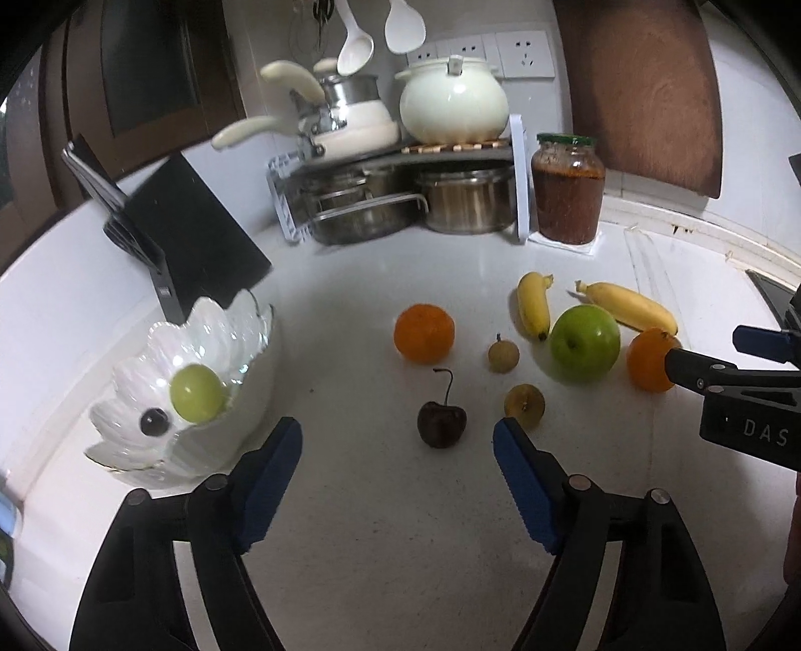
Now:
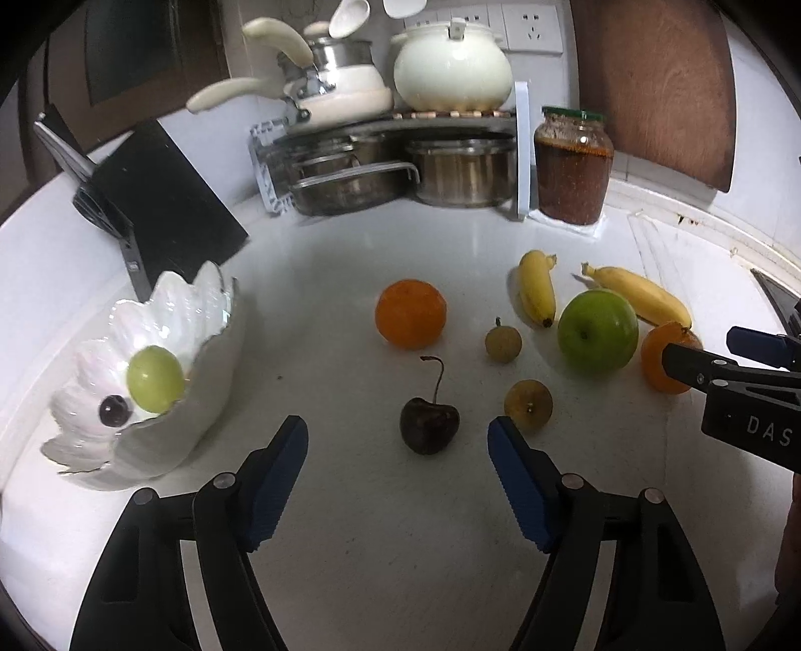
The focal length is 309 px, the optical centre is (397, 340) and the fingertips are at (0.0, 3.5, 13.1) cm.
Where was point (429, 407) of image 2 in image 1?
[441, 409]
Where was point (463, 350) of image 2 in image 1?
[470, 362]
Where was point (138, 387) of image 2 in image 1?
[181, 401]
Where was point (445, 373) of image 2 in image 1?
[454, 381]
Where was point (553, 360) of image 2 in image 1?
[547, 368]
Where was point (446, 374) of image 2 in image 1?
[455, 383]
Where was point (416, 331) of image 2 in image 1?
[429, 348]
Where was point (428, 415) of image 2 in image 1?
[440, 415]
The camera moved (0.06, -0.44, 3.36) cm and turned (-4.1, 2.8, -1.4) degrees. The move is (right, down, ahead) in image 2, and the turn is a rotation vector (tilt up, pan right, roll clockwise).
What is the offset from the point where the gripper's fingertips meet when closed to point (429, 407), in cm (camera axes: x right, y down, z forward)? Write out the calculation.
Same point in image 1: (441, 409)
Lens distortion: small
Corrected for the turn = (441, 409) rotated by (4.1, -2.8, 1.4) degrees = (424, 387)
Disparity in y = 387 - 407 = -20 px
Pixels from centre = 387 - 340 = 47 px
Depth = (focal length · move down - pixels from centre · move ahead) / disparity = (309 · (-0.44) - 47 · 3.36) / (-20) = (-135.96 - 157.92) / (-20) = -293.88 / (-20) = 14.7 cm
Right of the camera = (x - centre x) · depth / focal length = (429 - 397) · 14.7 / 309 = 1.5 cm
Down from the camera = (y - centre y) · depth / focal length = (407 - 340) · 14.7 / 309 = 3.2 cm
From the fingertips = (right, down, depth) - fingertips = (1.5, 3.2, 14.7) - (0.0, 3.5, 13.1) = (1.5, -0.3, 1.6) cm
If I closed now, would that point be between the fingertips? no
